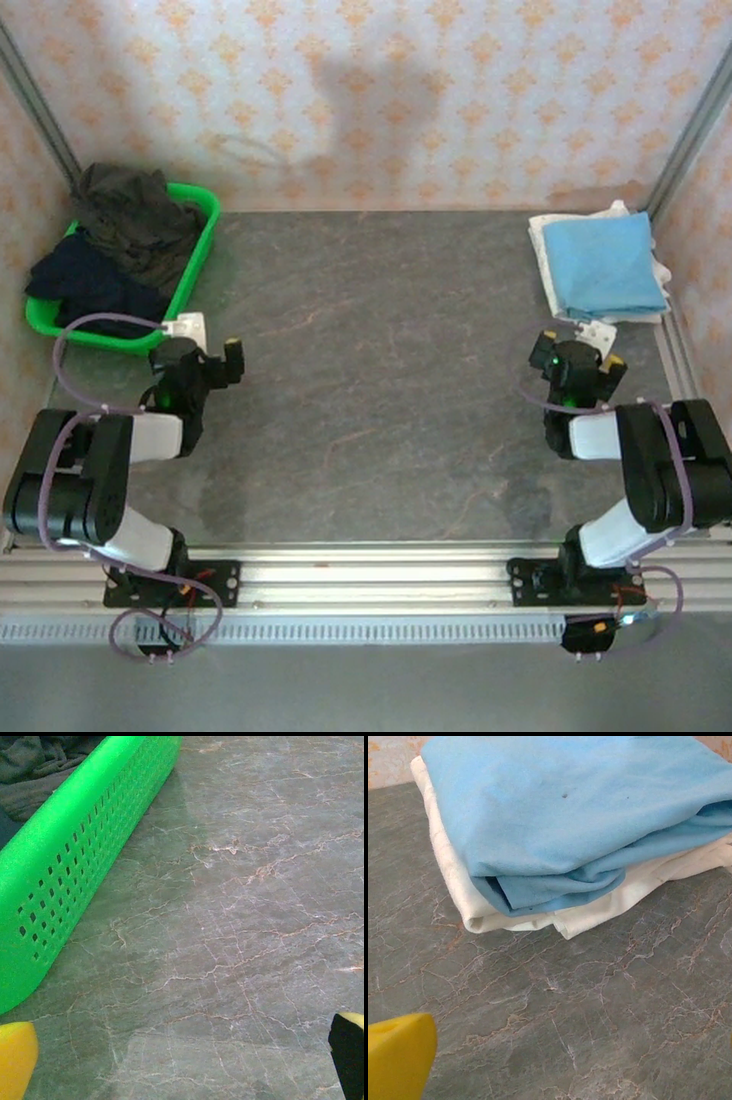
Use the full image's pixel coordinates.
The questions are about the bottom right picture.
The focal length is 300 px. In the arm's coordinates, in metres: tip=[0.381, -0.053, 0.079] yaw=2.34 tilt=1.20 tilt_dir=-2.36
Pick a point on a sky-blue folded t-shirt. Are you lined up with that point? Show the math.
Sky-blue folded t-shirt: at (580, 812)
Going straight down, the gripper lands at: (589, 1080)
Offset right in the image ~ -0.002 m
Offset up in the image ~ 0.122 m
Image right, in the arm's axes = (cos(yaw), sin(yaw)) = (cos(2.34), sin(2.34)) = (-0.696, 0.718)
Image up, in the arm's axes = (-sin(yaw), cos(yaw)) = (-0.718, -0.696)
Move = offset right * image right + offset up * image up = -0.002 * (-0.696, 0.718) + 0.122 * (-0.718, -0.696) = (-0.086, -0.086) m
New position = tip + move = (0.381, -0.053) + (-0.086, -0.086) = (0.295, -0.139) m
Length of the move = sqrt((-0.086)**2 + (-0.086)**2) = 0.122 m
Lined up (within 0.02 m)? 0.122 >= 0.02, so no
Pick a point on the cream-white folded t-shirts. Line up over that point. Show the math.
Cream-white folded t-shirts: at (641, 891)
Going straight down, the gripper lands at: (589, 1080)
Offset right in the image ~ 0.040 m
Offset up in the image ~ 0.122 m
Image right, in the arm's axes = (cos(yaw), sin(yaw)) = (cos(2.34), sin(2.34)) = (-0.696, 0.718)
Image up, in the arm's axes = (-sin(yaw), cos(yaw)) = (-0.718, -0.696)
Move = offset right * image right + offset up * image up = 0.040 * (-0.696, 0.718) + 0.122 * (-0.718, -0.696) = (-0.115, -0.056) m
New position = tip + move = (0.381, -0.053) + (-0.115, -0.056) = (0.266, -0.109) m
Length of the move = sqrt((-0.115)**2 + (-0.056)**2) = 0.128 m
Already lined up (within 0.02 m)? 0.128 >= 0.02, so no
